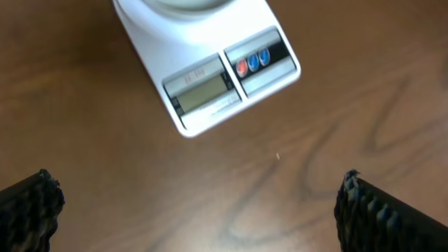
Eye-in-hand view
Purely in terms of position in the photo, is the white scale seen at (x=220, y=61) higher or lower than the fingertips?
The white scale seen at (x=220, y=61) is higher in the photo.
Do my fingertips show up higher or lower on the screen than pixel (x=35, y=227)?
The fingertips are higher in the image.
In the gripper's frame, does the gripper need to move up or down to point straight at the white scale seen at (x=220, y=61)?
You'd move down.
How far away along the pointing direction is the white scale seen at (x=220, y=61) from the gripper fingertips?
21.9cm in the pointing direction.
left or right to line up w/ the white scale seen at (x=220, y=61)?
Going by the photo, right.
